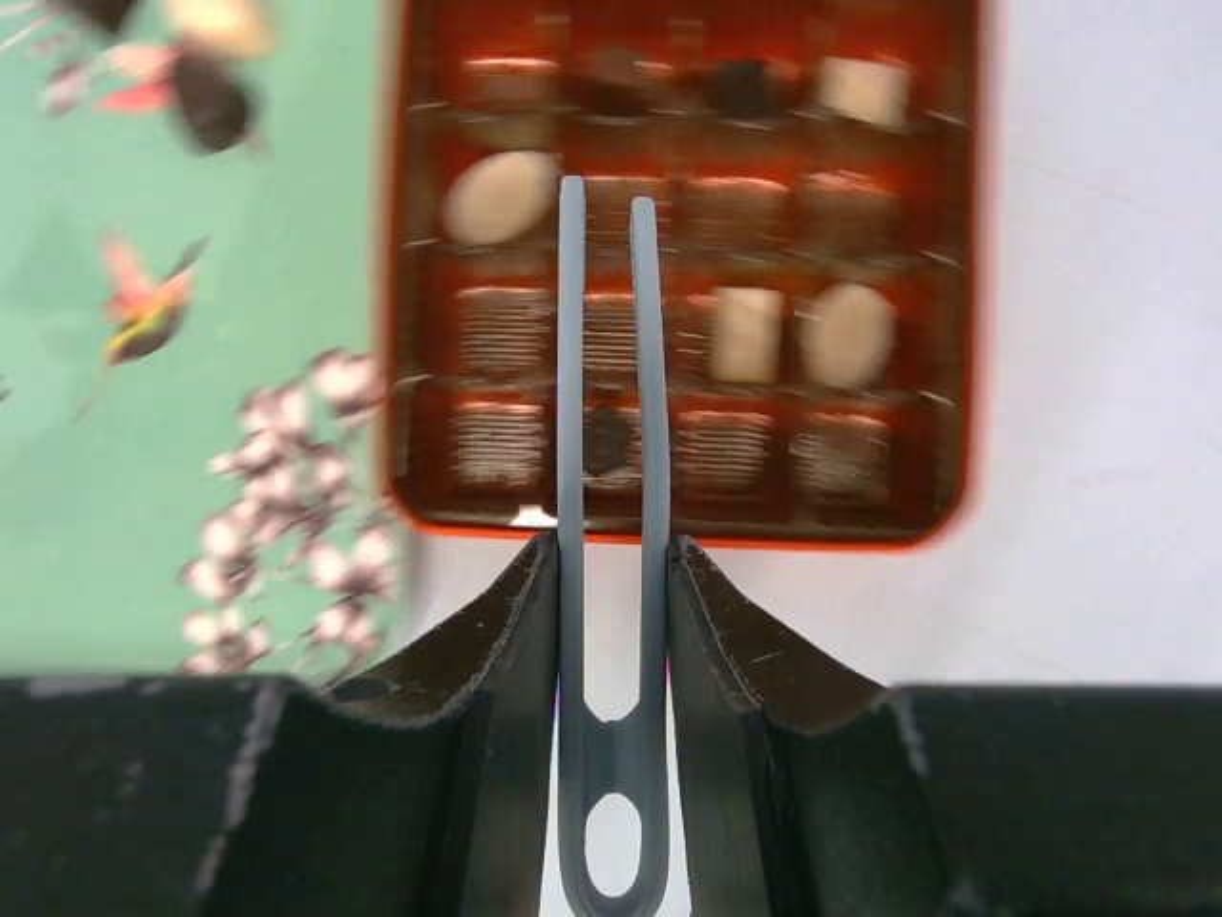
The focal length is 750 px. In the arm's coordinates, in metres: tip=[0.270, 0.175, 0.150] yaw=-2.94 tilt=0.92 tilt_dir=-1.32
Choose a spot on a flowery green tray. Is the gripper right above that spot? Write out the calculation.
Flowery green tray: at (197, 524)
Where the gripper would land: (633, 525)
Offset right in the image ~ -0.171 m
Offset up in the image ~ -0.002 m
Image right, in the arm's axes = (cos(yaw), sin(yaw)) = (cos(-2.94), sin(-2.94)) = (-0.980, -0.200)
Image up, in the arm's axes = (-sin(yaw), cos(yaw)) = (0.200, -0.980)
Move = offset right * image right + offset up * image up = -0.171 * (-0.980, -0.200) + (-0.002) * (0.200, -0.980) = (0.167, 0.036) m
New position = tip + move = (0.270, 0.175) + (0.167, 0.036) = (0.437, 0.211) m
Distance to move = sqrt(0.167**2 + 0.036**2) = 0.171 m
Lined up (within 0.02 m)? 0.171 >= 0.02, so no
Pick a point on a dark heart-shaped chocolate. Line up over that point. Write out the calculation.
Dark heart-shaped chocolate: at (214, 106)
Where the gripper would land: (633, 525)
Offset right in the image ~ -0.153 m
Offset up in the image ~ 0.151 m
Image right, in the arm's axes = (cos(yaw), sin(yaw)) = (cos(-2.94), sin(-2.94)) = (-0.980, -0.200)
Image up, in the arm's axes = (-sin(yaw), cos(yaw)) = (0.200, -0.980)
Move = offset right * image right + offset up * image up = -0.153 * (-0.980, -0.200) + 0.151 * (0.200, -0.980) = (0.180, -0.117) m
New position = tip + move = (0.270, 0.175) + (0.180, -0.117) = (0.450, 0.058) m
Distance to move = sqrt(0.180**2 + (-0.117)**2) = 0.215 m
Lined up to begin with (within 0.02 m)? 0.215 >= 0.02, so no
